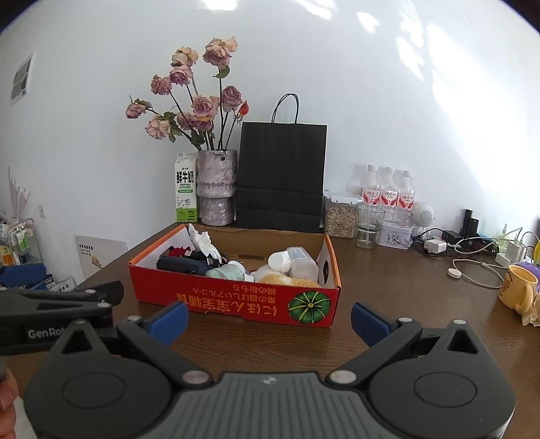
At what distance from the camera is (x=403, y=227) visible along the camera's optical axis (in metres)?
0.662

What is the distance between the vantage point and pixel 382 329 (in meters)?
0.095

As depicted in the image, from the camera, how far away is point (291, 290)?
1.084 ft

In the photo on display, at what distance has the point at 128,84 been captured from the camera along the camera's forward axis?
2.474ft

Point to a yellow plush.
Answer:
[287, 281]

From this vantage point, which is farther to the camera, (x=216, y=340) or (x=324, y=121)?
(x=324, y=121)

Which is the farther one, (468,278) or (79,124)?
(79,124)

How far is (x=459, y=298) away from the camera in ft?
1.362

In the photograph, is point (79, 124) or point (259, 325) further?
point (79, 124)

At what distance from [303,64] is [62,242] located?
60.25 inches

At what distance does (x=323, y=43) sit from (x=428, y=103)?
40.3cm

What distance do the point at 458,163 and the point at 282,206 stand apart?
0.653m

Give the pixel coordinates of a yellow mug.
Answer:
[520,287]

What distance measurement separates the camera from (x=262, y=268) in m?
0.401

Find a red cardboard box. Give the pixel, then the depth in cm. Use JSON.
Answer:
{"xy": [236, 301], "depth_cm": 34.8}

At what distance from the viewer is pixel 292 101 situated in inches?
27.59

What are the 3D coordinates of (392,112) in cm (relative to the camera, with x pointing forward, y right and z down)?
(66.1, 39.6, -42.4)

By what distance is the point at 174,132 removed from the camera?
2.145 feet

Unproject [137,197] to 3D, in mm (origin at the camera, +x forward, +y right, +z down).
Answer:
(926, -549, -191)

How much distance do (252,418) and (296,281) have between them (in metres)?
0.332
